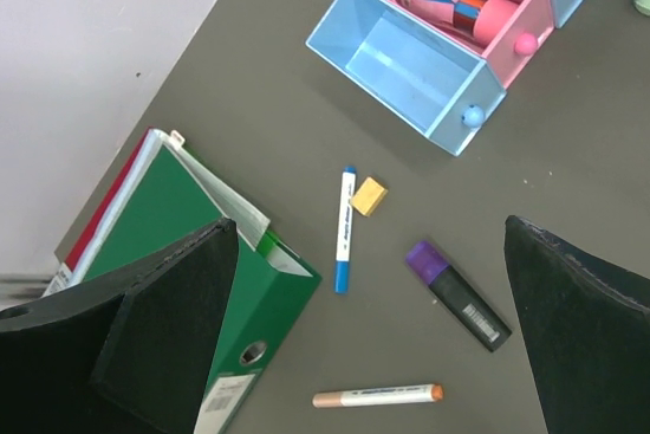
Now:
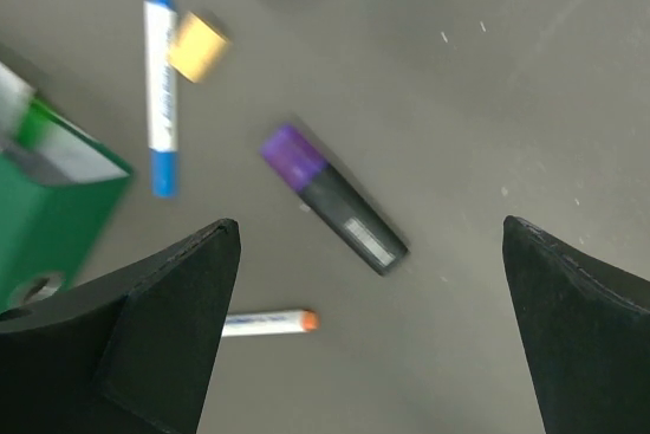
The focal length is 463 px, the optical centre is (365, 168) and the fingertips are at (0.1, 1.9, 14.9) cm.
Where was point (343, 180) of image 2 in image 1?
[462, 278]
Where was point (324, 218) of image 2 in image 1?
[447, 305]
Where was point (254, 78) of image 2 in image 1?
[402, 212]
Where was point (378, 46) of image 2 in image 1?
[482, 189]
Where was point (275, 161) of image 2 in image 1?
[415, 264]
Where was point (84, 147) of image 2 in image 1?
[290, 260]
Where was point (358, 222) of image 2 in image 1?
[473, 307]
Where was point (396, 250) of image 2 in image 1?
[502, 330]
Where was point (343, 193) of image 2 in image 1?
[461, 284]
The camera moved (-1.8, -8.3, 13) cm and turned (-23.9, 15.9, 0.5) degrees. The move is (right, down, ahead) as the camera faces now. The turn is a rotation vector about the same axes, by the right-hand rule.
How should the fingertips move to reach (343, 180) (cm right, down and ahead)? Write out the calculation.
Same point in image 1: (462, 278)
Lens distortion: small
Without the rotation = (462, 278) rotated by (23.9, -15.9, -0.5) degrees = (330, 80)
Disparity in y = 80 - 180 = -100 px
Pixels from centre = 80 - 168 = -88 px
Depth = (focal length · move down - pixels from centre · move ahead) / disparity = (463 · (-8.3) - (-88) · 13) / (-100) = (-3842.9 - (-1144)) / (-100) = -2698.9 / (-100) = 27.0 cm
Right of the camera = (x - centre x) · depth / focal length = (343 - 365) · 27.0 / 463 = -1.3 cm
Down from the camera = (y - centre y) · depth / focal length = (180 - 168) · 27.0 / 463 = 0.7 cm
From the fingertips = (right, down, depth) - fingertips = (-1.3, 0.7, 27.0) - (0.1, 1.9, 14.9) = (-1.4, -1.2, 12.1) cm
Between the fingers? no
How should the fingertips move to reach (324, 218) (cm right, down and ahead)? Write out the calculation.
Same point in image 1: (447, 305)
Lens distortion: small
Without the rotation = (447, 305) rotated by (23.9, -15.9, -0.5) degrees = (315, 106)
Disparity in y = 106 - 218 = -112 px
Pixels from centre = 106 - 168 = -62 px
Depth = (focal length · move down - pixels from centre · move ahead) / disparity = (463 · (-8.3) - (-62) · 13) / (-112) = (-3842.9 - (-806)) / (-112) = -3036.9 / (-112) = 27.1 cm
Right of the camera = (x - centre x) · depth / focal length = (324 - 365) · 27.1 / 463 = -2.4 cm
Down from the camera = (y - centre y) · depth / focal length = (218 - 168) · 27.1 / 463 = 2.9 cm
From the fingertips = (right, down, depth) - fingertips = (-2.4, 2.9, 27.1) - (0.1, 1.9, 14.9) = (-2.5, 1.0, 12.2) cm
Between the fingers? no
